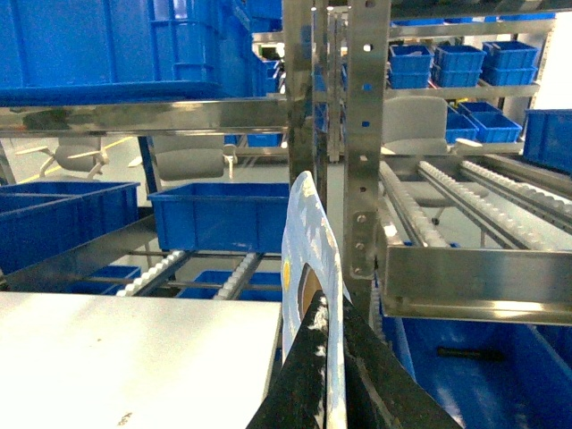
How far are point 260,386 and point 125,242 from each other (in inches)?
35.82

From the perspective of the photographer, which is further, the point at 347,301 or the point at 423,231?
the point at 423,231

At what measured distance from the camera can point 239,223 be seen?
105.3 centimetres

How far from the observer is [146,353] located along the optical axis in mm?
548

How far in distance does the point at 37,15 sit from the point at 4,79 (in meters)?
0.107

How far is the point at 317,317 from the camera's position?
8.2cm

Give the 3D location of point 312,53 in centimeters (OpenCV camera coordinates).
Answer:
(2.3, -22.4, 47.4)

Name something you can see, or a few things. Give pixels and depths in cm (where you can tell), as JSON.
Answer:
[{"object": "flower gift bag", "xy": [303, 232]}, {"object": "white table", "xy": [134, 357], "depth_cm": 54.3}]

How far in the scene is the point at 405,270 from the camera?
47.7 centimetres

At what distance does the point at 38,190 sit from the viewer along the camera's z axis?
1.375 meters

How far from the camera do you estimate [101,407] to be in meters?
0.460

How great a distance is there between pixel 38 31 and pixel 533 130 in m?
1.276

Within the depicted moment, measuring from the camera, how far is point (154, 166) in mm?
1332

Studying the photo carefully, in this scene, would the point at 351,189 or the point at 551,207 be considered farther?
the point at 551,207

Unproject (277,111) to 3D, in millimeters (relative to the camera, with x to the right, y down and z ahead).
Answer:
(-24, -156, 502)

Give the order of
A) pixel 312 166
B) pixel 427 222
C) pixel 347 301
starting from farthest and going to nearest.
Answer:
pixel 427 222 → pixel 312 166 → pixel 347 301

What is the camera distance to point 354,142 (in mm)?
534

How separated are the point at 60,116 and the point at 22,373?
1.254 ft
